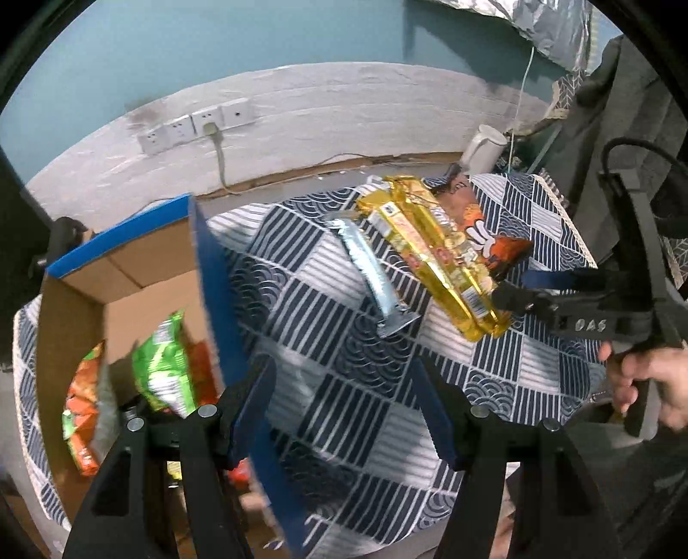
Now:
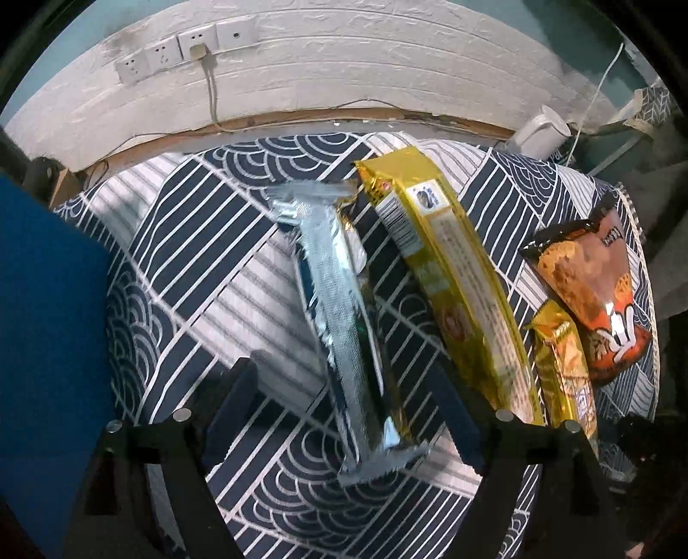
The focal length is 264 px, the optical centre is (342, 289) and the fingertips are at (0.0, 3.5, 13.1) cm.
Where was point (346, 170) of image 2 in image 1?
[351, 205]
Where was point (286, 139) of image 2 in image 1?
[318, 193]
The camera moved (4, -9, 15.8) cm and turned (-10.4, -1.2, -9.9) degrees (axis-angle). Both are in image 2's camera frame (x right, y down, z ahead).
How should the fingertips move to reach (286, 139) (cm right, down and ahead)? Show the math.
In image 1: (318, 193)
Lens distortion: too large to triangulate
Estimated depth ~ 14.0 cm
Right of the camera ~ -3.4 cm
Down from the camera ~ -9.2 cm
Offset = (right, down, depth) - fingertips = (-3.4, -9.2, 14.0) - (0.0, 3.5, 13.1) = (-3.4, -12.7, 0.9) cm
Between the fingers? no
